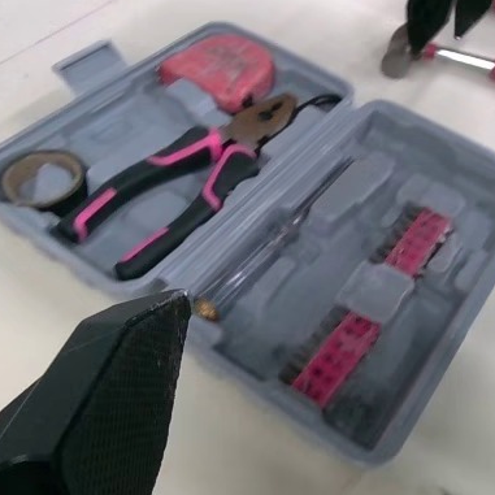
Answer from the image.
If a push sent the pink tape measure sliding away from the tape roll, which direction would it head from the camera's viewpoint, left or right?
Right
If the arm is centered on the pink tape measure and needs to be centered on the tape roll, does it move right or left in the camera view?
Left
